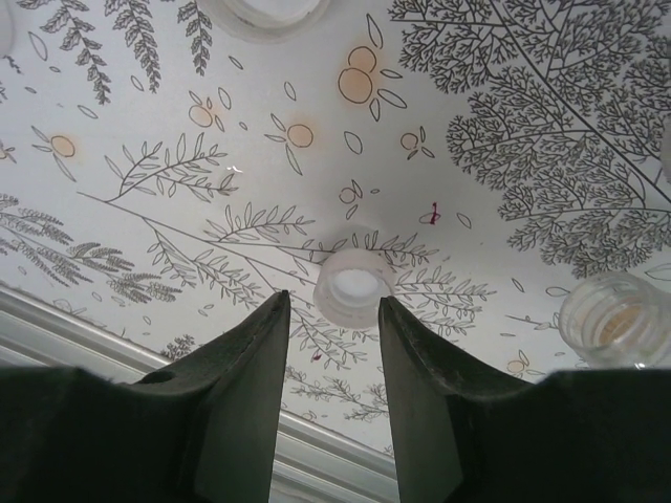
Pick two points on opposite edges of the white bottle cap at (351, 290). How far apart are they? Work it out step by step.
Physical size ~ 3.3 cm
Opposite edges: (335, 323), (371, 251)
Size in pixels = sqrt((371 - 335)**2 + (323 - 251)**2) = 80 px
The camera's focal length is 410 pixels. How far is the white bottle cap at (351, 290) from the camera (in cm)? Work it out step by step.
Distance = focal length * physical size / size in pixels = 410 * 3.3 / 80 = 16.9 cm
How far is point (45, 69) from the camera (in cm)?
13.5
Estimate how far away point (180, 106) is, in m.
0.136
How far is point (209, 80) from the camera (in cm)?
13.0
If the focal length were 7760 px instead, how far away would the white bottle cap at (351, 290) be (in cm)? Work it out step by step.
Distance = focal length * physical size / size in pixels = 7760 * 3.3 / 80 = 320.1 cm
